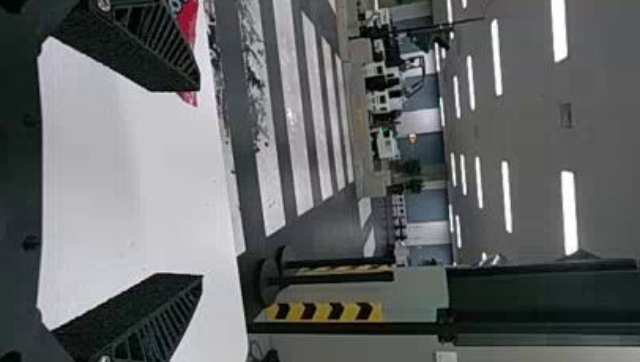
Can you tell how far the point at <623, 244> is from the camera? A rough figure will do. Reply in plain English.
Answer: The camera sees the point at <623, 244> at a depth of 268 cm.
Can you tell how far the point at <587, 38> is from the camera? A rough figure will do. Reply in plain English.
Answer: The camera sees the point at <587, 38> at a depth of 294 cm.
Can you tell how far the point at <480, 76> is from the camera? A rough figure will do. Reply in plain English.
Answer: The camera sees the point at <480, 76> at a depth of 697 cm.
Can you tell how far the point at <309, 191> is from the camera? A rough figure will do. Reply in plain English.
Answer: The camera sees the point at <309, 191> at a depth of 357 cm.
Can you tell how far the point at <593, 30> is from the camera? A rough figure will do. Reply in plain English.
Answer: The camera sees the point at <593, 30> at a depth of 284 cm.
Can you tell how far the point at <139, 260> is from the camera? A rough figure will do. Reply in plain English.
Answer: The camera sees the point at <139, 260> at a depth of 39 cm.
